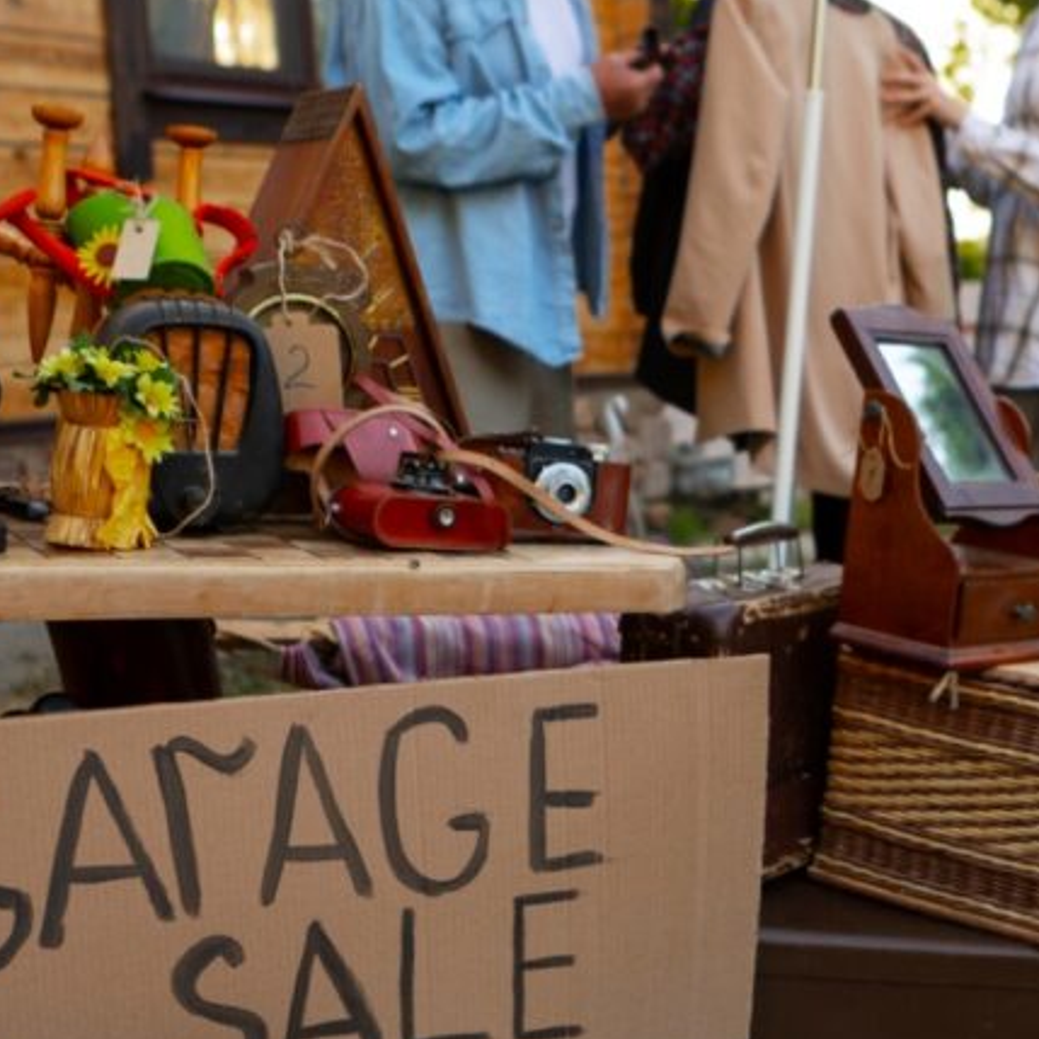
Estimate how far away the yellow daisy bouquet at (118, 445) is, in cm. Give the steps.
Edge pixels: (108, 341), (108, 553)
True span ≈ 18.3 cm
Span in pixels = 553 − 341 = 212 px
Focal length ≈ 1770 px
Distance = focal length × true span / span in pixels = 1770 × 18.3 / 212 = 152.8 cm
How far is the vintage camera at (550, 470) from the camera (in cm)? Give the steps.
Edge pixels: (483, 479), (633, 477)
True span ≈ 15.6 cm
Span in pixels = √((633 − 483)² + (479 − 477)²) = 150 px
Distance = focal length × true span / span in pixels = 1770 × 15.6 / 150 = 184.1 cm
